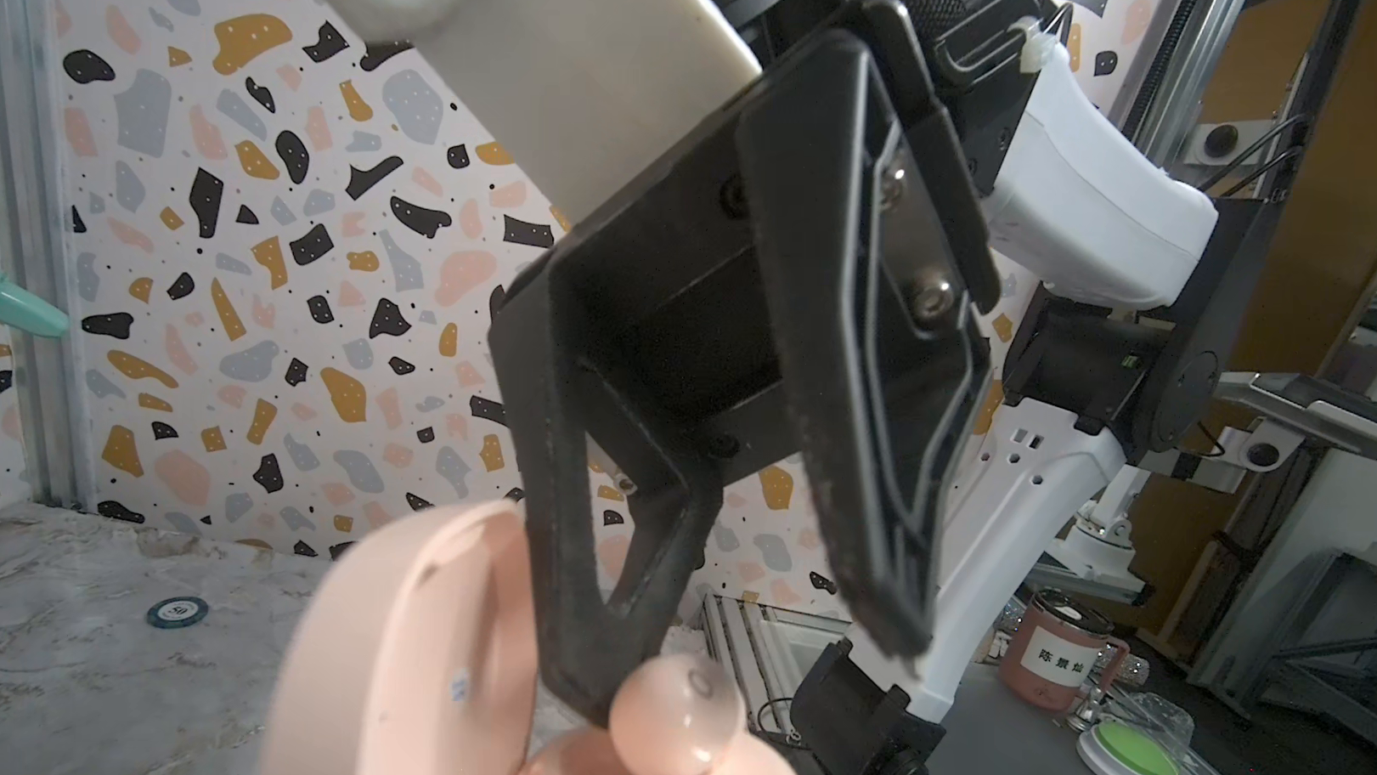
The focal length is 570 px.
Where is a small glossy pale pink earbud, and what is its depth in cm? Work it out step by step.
Position in the image: (676, 706)
Edges: (626, 767), (723, 669)
Size in the image = sqrt((723 - 626)^2 + (767 - 669)^2) = 138 px
Real size: about 1.8 cm
Distance from the camera = focal length * real size / size in the image = 570 * 1.8 / 138 = 7.4 cm
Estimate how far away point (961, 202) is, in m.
0.11
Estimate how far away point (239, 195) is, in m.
0.56
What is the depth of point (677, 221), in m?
0.11
